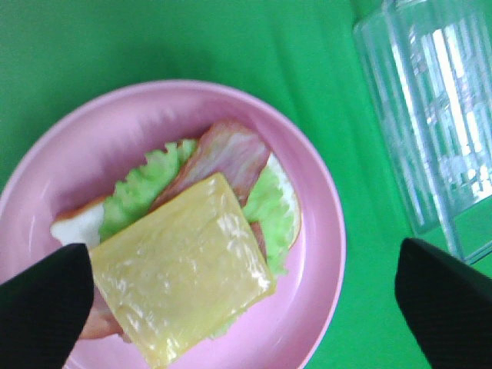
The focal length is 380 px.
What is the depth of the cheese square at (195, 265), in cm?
21.1
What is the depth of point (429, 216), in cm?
31.0
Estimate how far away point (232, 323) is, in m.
0.243
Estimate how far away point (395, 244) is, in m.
0.307
